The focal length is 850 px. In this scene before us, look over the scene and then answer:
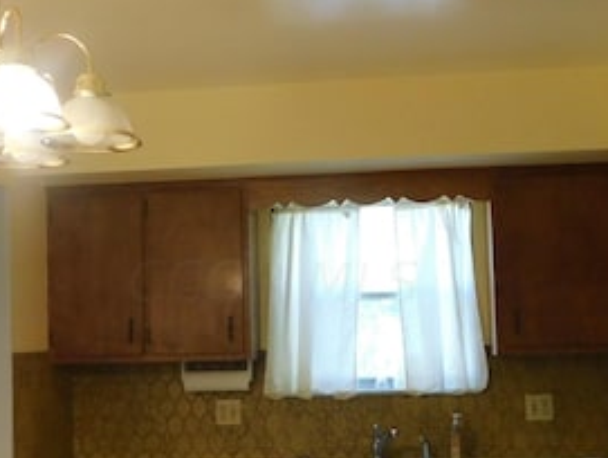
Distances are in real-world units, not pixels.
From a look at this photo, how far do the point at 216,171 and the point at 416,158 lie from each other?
847mm

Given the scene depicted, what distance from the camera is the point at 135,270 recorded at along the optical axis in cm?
378

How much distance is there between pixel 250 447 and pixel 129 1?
2.22m

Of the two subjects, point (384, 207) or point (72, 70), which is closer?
point (72, 70)

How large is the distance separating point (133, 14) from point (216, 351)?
5.20 feet

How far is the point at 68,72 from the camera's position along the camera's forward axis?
10.1 ft

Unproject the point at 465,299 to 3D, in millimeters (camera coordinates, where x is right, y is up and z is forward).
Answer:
(722, -321, 3836)

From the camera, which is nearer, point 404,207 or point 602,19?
point 602,19

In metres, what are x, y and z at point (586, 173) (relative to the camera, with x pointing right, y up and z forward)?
(1.19, 0.23, 3.67)

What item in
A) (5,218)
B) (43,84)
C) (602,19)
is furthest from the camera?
(5,218)

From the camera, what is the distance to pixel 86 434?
4.04 m

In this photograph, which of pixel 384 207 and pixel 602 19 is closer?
pixel 602 19

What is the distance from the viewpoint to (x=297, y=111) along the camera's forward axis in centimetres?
354

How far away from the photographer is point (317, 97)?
3.54 m

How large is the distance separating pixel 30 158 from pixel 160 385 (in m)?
2.39

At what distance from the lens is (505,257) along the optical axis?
12.0ft

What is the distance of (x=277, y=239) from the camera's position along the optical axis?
3.94 meters

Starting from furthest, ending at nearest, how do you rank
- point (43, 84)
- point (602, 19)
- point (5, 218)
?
1. point (5, 218)
2. point (602, 19)
3. point (43, 84)

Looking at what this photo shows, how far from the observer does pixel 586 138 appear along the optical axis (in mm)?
3440

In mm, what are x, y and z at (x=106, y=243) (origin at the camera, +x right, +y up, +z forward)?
(-888, -69, 3800)

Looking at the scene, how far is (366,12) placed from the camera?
2751 millimetres

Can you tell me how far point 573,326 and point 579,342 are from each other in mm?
71

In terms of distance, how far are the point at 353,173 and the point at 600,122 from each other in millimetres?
1027
